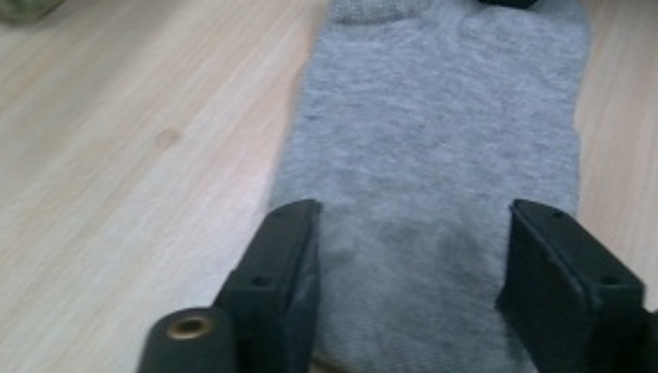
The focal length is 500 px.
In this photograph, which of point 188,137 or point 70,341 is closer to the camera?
point 70,341

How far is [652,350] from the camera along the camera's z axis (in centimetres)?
5.9

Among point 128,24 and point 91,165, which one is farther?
point 128,24

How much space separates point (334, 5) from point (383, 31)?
1.5cm

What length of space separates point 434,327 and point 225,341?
0.146 ft

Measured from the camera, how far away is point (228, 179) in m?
0.12

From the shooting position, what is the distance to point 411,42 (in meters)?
0.14

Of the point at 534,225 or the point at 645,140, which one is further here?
the point at 645,140

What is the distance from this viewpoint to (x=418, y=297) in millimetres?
94

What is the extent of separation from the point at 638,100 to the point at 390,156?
0.09m

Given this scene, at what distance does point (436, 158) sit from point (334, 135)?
24 millimetres

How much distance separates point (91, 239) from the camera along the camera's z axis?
0.373ft

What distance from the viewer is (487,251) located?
0.324ft

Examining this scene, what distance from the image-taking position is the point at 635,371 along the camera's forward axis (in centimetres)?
6.4

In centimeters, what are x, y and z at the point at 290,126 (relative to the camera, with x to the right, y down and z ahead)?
(-0.9, -1.5, 12.9)

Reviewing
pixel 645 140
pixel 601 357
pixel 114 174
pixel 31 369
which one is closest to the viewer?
pixel 601 357

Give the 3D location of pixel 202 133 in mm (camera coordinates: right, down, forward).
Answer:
(-32, -13, 131)

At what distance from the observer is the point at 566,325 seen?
69 millimetres

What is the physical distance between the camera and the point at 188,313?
6.7 centimetres

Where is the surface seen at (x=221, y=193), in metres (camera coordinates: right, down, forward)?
(-0.025, 0.002, 0.122)

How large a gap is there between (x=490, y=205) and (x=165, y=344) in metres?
0.07

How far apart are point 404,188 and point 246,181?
0.04 meters

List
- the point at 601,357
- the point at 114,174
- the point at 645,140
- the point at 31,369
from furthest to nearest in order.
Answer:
1. the point at 645,140
2. the point at 114,174
3. the point at 31,369
4. the point at 601,357
